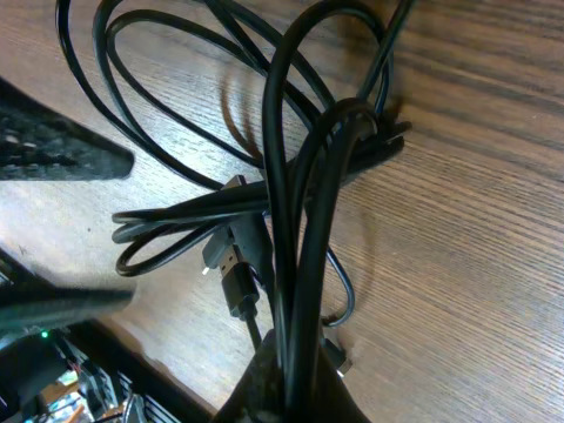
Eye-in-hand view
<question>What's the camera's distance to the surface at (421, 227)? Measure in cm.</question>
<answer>Roughly 14.9 cm</answer>
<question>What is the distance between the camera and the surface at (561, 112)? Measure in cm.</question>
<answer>Roughly 10.7 cm</answer>
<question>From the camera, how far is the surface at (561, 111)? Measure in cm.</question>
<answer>Roughly 10.6 cm</answer>
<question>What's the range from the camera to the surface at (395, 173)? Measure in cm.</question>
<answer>Roughly 14.5 cm</answer>
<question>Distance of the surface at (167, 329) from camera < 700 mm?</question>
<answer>Yep</answer>
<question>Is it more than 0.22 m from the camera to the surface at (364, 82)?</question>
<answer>Nope</answer>
